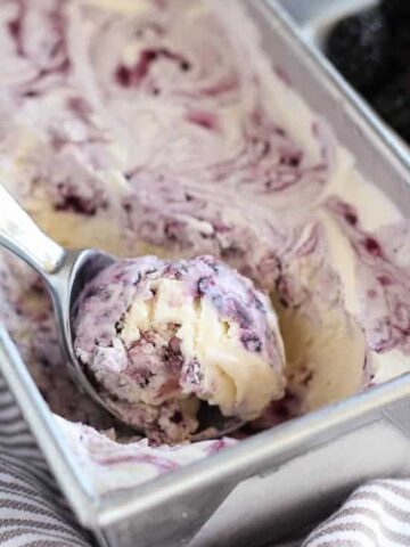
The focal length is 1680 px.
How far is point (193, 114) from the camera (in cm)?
49.7
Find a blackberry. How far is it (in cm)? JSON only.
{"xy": [361, 49], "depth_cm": 52.1}
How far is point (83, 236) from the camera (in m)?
0.475
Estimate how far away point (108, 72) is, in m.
0.511
